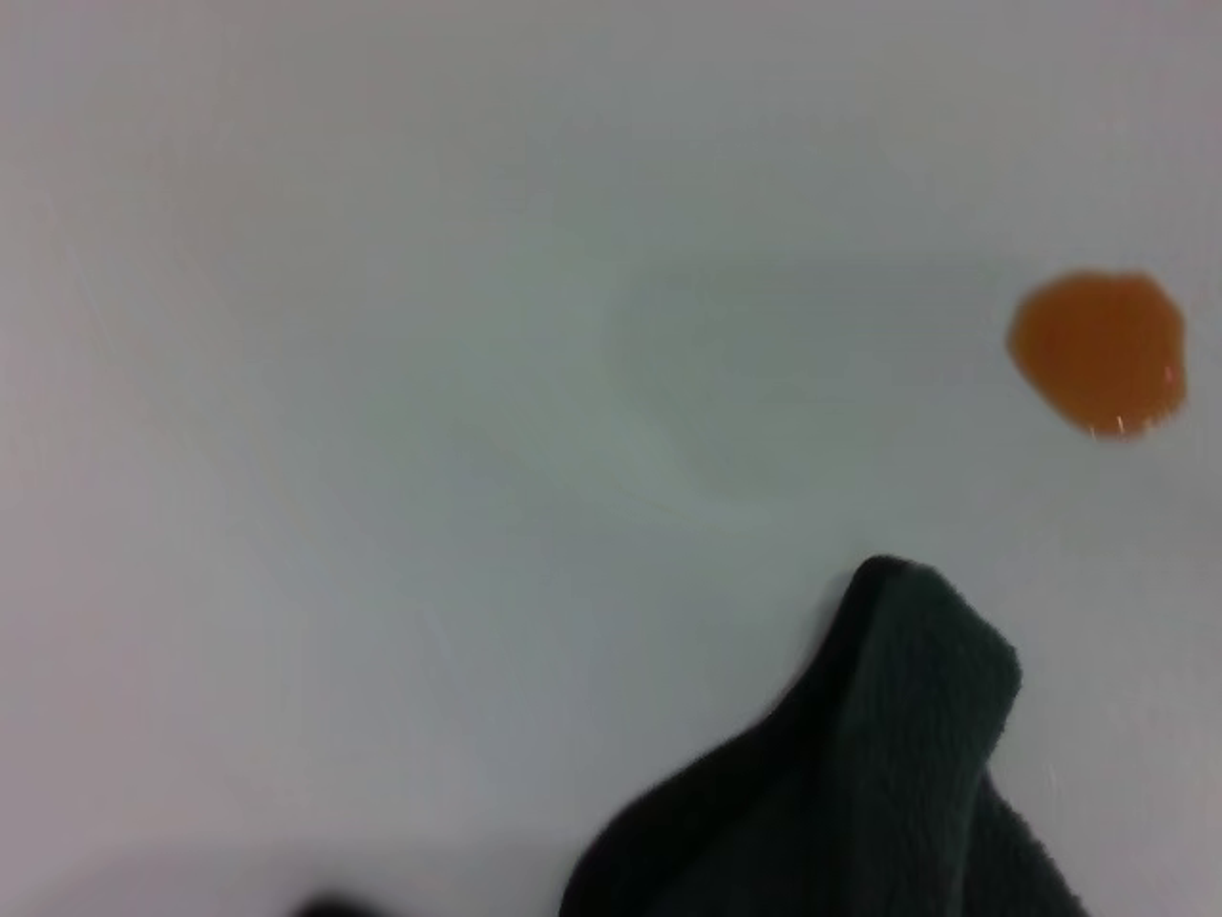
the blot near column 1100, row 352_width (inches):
1.6
